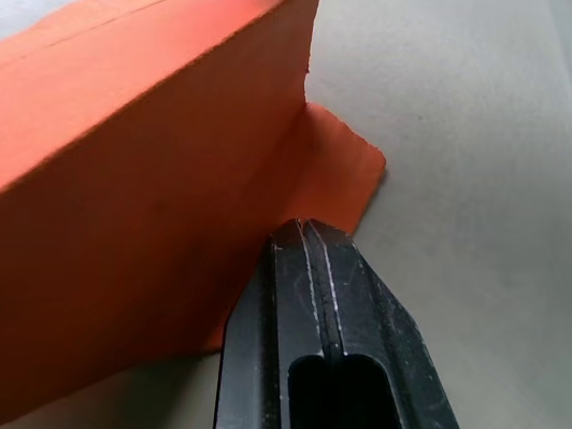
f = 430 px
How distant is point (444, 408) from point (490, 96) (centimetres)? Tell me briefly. The actual distance between point (490, 96) and point (444, 408) is close to 14.0 centimetres.
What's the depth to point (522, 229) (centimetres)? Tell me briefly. The range from the camera to point (522, 229) is 12.2 centimetres.
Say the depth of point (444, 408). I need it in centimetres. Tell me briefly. From the viewpoint of this photo, point (444, 408) is 5.7 centimetres away.
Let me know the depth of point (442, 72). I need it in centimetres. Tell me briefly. Point (442, 72) has a depth from the camera of 16.4 centimetres.
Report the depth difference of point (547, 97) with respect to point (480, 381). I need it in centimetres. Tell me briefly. The front-to-back separation from point (480, 381) back to point (547, 97) is 8.7 centimetres.
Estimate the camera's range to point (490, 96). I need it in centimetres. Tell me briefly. Point (490, 96) appears at a camera distance of 16.3 centimetres.
